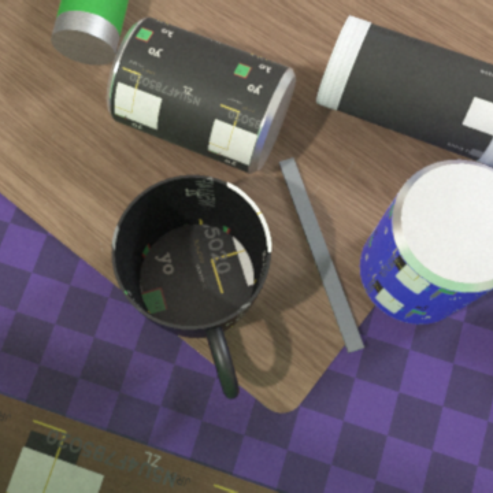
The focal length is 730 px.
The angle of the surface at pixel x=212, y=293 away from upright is 90°.
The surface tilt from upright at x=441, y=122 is 32°.
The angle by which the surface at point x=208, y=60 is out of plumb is 78°.
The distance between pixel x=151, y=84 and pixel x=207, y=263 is 12.5 centimeters.
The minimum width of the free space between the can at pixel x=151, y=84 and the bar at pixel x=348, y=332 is 0.9 centimeters.
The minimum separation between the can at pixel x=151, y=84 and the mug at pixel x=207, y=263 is 3.1 centimeters.
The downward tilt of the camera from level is 74°.
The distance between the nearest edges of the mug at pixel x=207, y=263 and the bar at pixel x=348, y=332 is 4.0 centimeters.
